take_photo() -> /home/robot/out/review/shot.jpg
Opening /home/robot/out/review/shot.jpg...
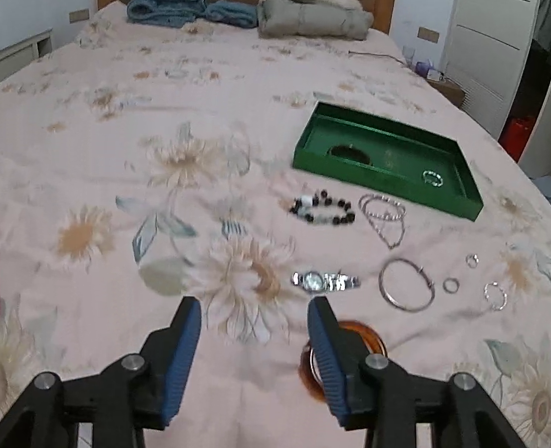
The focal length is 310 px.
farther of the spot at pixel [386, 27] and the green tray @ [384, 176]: The spot at pixel [386, 27].
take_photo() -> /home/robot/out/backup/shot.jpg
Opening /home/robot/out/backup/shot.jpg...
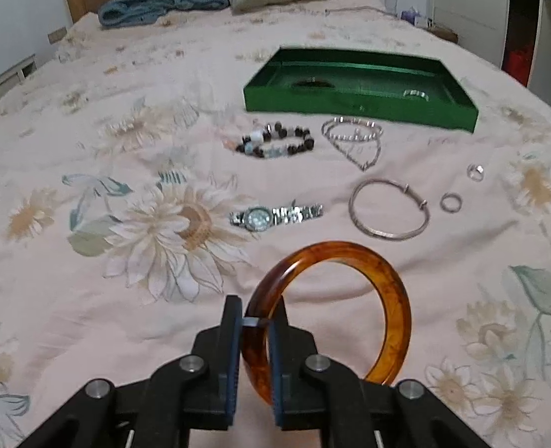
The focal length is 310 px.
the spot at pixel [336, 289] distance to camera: 19 centimetres.
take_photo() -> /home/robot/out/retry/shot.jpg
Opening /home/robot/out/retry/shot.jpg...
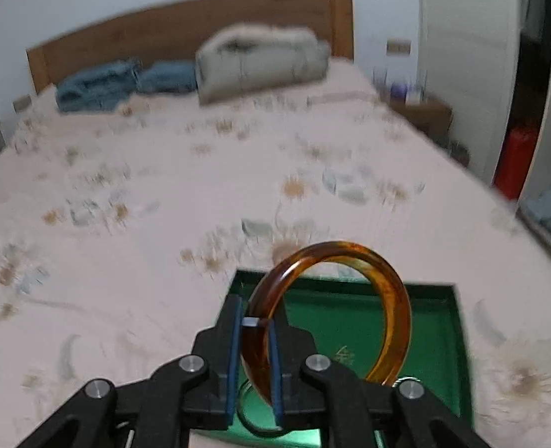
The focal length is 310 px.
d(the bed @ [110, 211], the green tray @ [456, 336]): 66 centimetres.
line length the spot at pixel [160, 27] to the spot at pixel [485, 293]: 169 centimetres.
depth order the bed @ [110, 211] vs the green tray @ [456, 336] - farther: The bed.
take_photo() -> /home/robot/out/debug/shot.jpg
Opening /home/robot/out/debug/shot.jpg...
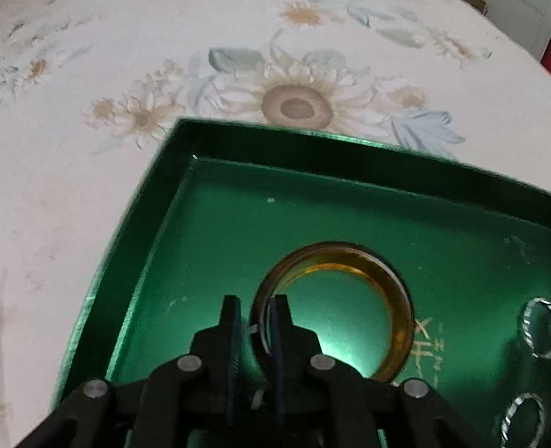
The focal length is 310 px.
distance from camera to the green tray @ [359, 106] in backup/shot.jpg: 34 centimetres.
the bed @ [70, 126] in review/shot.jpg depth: 49 centimetres.
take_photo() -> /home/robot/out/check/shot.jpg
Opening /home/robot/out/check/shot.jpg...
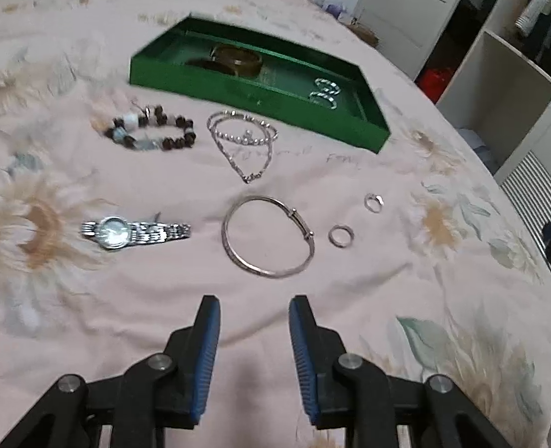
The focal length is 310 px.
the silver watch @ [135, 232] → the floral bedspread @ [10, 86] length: 25 centimetres.
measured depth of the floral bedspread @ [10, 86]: 21 centimetres.
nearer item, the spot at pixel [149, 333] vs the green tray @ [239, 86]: The spot at pixel [149, 333].
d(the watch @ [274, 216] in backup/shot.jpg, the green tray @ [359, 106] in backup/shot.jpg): 19 centimetres.
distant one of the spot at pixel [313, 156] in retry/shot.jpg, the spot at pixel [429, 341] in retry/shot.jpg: The spot at pixel [313, 156] in retry/shot.jpg.
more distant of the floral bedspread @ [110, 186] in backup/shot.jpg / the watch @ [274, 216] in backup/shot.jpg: The floral bedspread.
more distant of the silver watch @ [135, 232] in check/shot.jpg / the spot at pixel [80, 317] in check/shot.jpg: The silver watch @ [135, 232] in check/shot.jpg.
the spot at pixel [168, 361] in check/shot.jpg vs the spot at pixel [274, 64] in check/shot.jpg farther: The spot at pixel [274, 64] in check/shot.jpg.
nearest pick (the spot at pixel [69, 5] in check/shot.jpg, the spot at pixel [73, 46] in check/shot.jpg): The spot at pixel [73, 46] in check/shot.jpg.
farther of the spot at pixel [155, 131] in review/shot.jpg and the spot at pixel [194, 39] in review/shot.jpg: The spot at pixel [194, 39] in review/shot.jpg.
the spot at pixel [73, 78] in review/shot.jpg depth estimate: 74 centimetres.
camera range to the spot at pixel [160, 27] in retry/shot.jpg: 126 centimetres.
